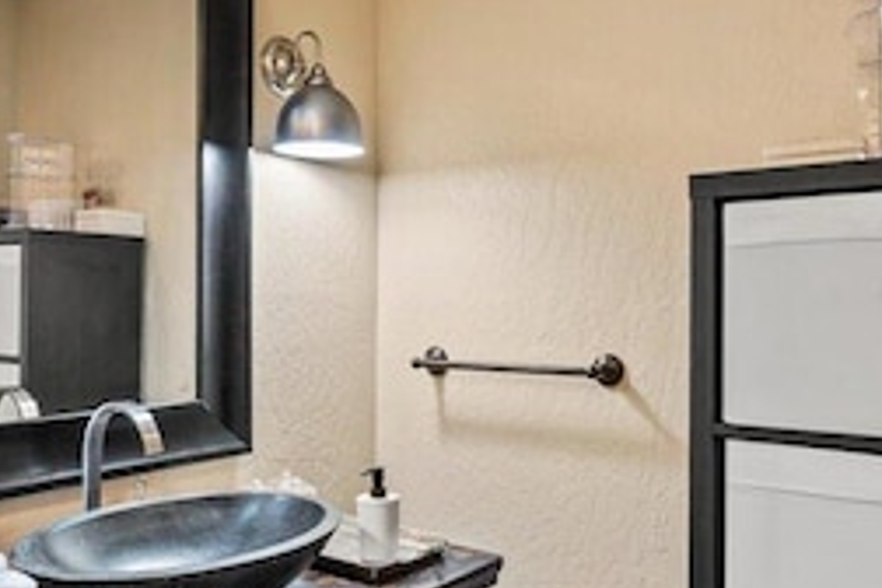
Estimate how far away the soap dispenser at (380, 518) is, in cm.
158.9
